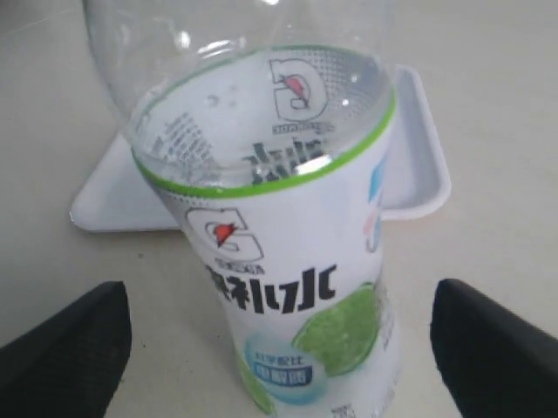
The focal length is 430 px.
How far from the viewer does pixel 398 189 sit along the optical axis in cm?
31.7

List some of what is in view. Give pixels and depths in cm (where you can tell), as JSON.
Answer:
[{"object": "bottle", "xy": [288, 262]}, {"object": "tray", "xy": [410, 170], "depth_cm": 32.9}]

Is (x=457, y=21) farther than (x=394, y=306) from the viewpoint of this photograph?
Yes

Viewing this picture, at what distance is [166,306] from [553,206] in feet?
0.86

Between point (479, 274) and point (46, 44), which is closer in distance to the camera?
point (479, 274)

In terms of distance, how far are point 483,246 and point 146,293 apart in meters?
0.22

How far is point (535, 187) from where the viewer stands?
0.30 meters

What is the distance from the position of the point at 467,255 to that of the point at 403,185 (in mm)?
70

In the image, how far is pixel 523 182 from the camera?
0.31 m

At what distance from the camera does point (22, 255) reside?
326mm

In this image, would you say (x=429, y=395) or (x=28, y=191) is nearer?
(x=429, y=395)

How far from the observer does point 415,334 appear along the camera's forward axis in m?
0.24

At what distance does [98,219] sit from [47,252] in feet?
0.14

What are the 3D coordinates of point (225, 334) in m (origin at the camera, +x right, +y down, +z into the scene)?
(-0.030, 0.084, 0.249)

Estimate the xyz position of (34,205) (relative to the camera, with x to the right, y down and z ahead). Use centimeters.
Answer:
(-20.7, 1.4, 36.8)

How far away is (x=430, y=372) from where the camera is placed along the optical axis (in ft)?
0.73

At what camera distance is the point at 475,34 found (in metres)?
0.48

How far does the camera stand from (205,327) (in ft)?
0.83
